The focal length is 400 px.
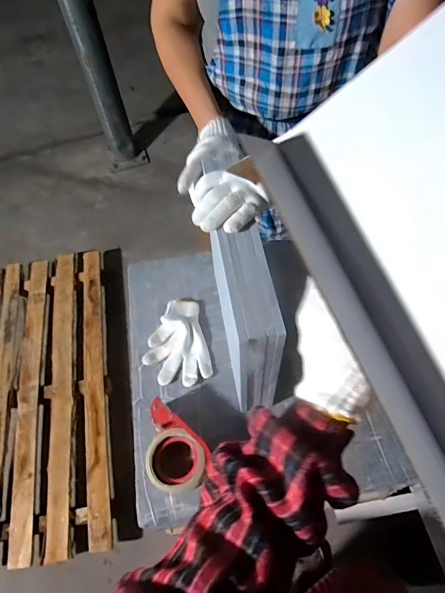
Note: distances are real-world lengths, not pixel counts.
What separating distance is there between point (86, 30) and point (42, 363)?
113.7 cm

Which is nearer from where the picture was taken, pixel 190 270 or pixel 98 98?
pixel 190 270

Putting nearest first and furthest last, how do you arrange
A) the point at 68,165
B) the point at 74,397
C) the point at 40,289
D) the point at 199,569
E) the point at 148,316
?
the point at 199,569, the point at 148,316, the point at 74,397, the point at 40,289, the point at 68,165

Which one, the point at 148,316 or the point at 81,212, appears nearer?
the point at 148,316

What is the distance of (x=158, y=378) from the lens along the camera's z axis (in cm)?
73.0

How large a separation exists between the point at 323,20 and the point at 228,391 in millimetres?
570

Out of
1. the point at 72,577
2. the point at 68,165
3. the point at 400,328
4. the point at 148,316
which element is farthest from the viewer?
the point at 68,165

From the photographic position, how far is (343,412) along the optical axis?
0.285m

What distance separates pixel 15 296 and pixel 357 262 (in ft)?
4.622

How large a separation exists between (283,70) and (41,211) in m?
1.373

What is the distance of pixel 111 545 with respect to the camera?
3.500 ft

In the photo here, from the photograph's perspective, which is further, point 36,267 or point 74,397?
point 36,267

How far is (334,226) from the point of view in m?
0.300

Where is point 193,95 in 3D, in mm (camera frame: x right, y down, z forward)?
(-50, -352, 698)

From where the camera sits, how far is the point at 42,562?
1061 mm

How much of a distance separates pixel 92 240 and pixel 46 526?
1.017 metres

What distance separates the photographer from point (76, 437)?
3.977ft

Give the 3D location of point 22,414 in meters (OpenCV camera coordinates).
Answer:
(-0.614, 0.363, 1.227)

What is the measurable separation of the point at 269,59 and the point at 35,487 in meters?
1.211

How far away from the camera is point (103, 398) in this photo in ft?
4.133

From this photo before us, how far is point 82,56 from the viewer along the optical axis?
4.697 feet

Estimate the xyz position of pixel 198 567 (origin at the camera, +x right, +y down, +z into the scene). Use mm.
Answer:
(-15, 172, 254)

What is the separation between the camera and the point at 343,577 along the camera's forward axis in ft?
1.819
